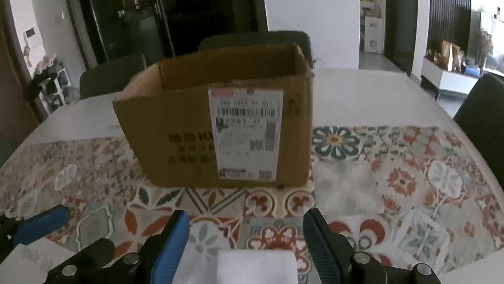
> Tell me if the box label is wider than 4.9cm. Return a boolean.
true
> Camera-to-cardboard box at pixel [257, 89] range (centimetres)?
I'd estimate 21.1cm.
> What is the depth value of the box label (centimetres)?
23.3cm from the camera.
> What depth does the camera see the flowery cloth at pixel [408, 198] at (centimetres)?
Somewhere near 24.9cm.
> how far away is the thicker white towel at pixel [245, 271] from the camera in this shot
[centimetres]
Depth: 19.3cm.
